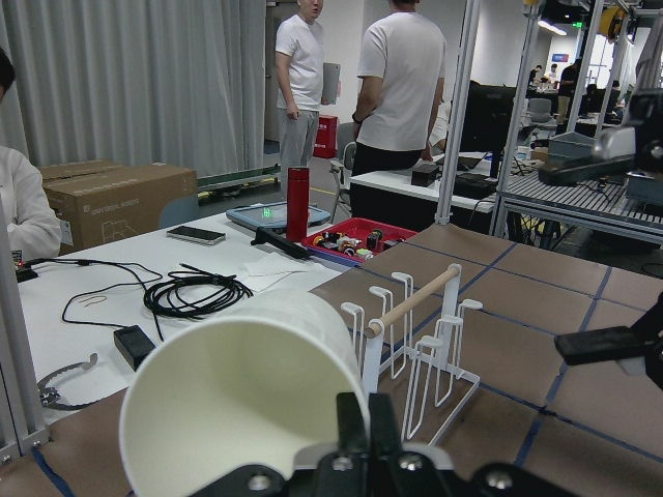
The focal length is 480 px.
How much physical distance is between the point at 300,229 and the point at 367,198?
0.985 m

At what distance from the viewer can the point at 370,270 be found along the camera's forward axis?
1.103 metres

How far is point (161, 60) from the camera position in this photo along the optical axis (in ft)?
12.489

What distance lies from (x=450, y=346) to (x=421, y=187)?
150.5 cm

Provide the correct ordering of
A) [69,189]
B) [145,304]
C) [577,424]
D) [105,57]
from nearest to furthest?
[577,424]
[145,304]
[69,189]
[105,57]

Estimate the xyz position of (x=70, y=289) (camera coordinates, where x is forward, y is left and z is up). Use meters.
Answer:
(1.081, 0.592, -0.087)

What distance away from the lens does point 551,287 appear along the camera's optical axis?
108.4cm

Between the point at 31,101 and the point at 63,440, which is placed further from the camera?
the point at 31,101

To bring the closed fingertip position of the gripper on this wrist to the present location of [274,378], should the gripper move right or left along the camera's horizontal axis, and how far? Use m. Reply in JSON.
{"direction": "left", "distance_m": 0.040}

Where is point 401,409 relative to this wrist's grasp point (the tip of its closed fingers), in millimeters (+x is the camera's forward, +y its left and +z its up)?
(504, -81, -162)

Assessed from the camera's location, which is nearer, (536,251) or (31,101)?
(536,251)

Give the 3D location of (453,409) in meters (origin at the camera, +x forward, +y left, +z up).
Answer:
(0.672, -0.166, -0.222)

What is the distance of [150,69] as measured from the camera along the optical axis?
3.752m

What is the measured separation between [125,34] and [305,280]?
10.512 feet

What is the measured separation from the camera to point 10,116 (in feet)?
9.943

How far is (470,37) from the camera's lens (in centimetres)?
125.0

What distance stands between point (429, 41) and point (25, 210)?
1.824 m

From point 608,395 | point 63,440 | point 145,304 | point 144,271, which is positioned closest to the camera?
point 63,440

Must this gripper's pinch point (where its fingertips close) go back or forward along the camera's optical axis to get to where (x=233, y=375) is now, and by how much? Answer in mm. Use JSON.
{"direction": "forward", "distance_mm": 51}

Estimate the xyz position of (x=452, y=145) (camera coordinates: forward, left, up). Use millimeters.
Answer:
(1342, -330, 294)

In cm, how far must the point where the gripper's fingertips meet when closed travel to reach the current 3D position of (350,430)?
3.0

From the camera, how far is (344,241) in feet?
4.515

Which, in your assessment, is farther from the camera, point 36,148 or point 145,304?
point 36,148

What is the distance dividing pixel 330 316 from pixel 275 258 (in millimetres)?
1129

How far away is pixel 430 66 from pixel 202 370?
7.807 ft

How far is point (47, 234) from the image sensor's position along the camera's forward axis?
1.382 metres

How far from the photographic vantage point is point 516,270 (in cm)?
116.2
